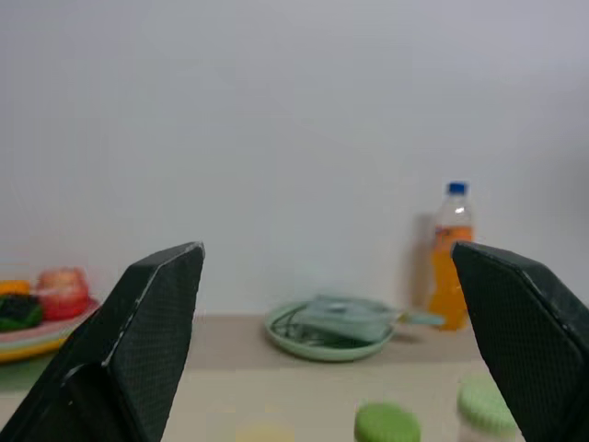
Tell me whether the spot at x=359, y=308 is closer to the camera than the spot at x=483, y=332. no
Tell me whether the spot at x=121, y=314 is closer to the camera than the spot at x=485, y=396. yes
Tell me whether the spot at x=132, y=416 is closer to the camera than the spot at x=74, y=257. yes
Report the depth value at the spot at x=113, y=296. about 6.8 cm
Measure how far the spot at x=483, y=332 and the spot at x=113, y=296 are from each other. about 8.1 cm
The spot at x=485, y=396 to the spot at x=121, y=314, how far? about 22.9 cm
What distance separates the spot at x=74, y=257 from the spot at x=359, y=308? about 45.5 cm
